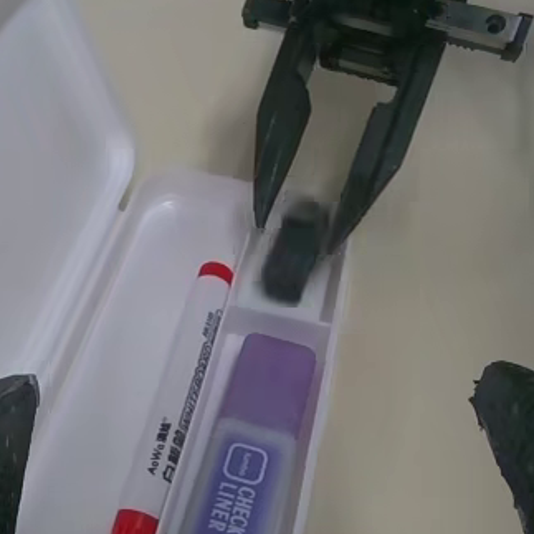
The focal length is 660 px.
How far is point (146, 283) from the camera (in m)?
0.24
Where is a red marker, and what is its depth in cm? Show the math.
Location: (162, 440)
Edge pixels: (139, 441), (178, 454)
Size in pixels = sqrt((178 - 139)^2 + (454 - 441)^2) = 41 px
Real size: about 1.3 cm
Depth = focal length * real size / size in pixels = 660 * 1.3 / 41 = 20.9 cm
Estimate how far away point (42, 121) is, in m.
0.21
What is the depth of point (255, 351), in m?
0.21
